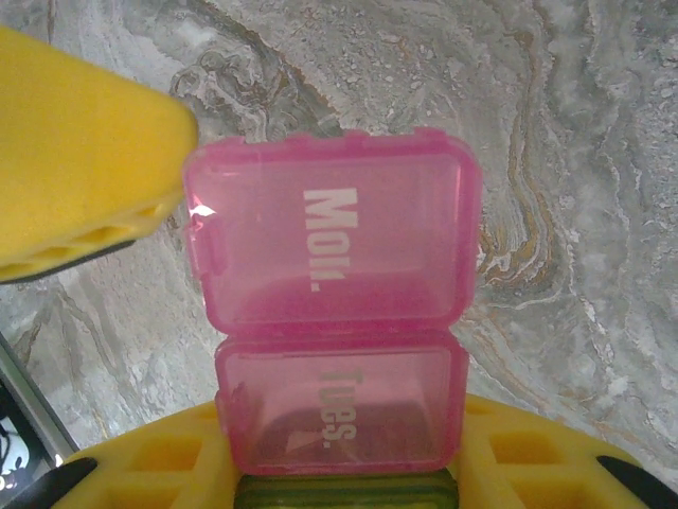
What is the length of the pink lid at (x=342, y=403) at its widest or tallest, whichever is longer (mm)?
~40 mm.

